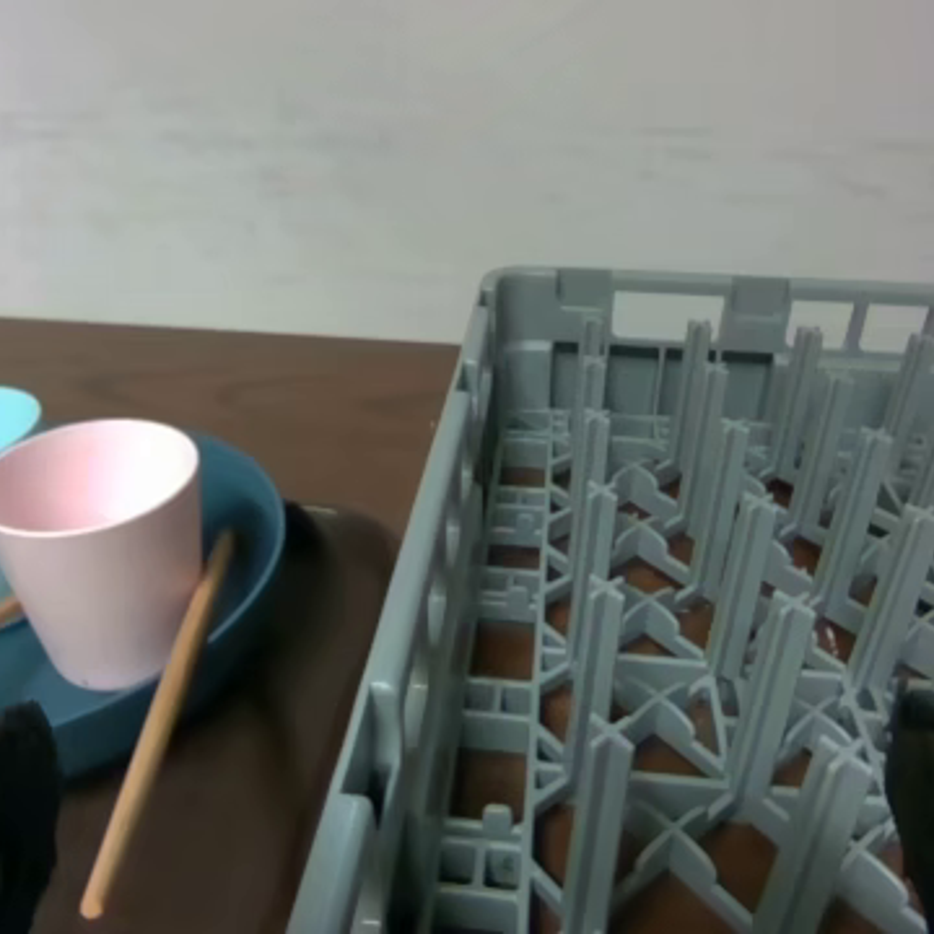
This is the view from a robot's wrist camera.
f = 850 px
Would the centre of the photo get closer to the pale pink cup at x=89, y=494 if the pale pink cup at x=89, y=494 were nudged slightly leftward?

no

If the pale pink cup at x=89, y=494 were slid sideways to the farther side edge of the photo, which edge would it reach, left or right?

right

